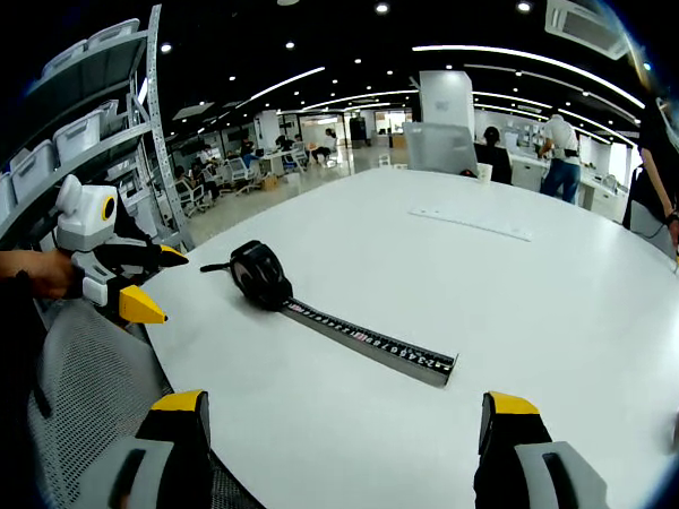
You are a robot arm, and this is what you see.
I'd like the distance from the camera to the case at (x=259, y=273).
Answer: 292 mm.
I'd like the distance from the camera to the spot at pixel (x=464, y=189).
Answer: 719 mm.
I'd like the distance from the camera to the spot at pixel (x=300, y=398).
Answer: 194 mm.
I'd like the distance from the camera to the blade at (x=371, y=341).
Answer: 234 mm.
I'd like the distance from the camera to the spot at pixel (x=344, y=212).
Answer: 607 mm.
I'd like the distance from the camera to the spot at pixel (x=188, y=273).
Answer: 457 mm.
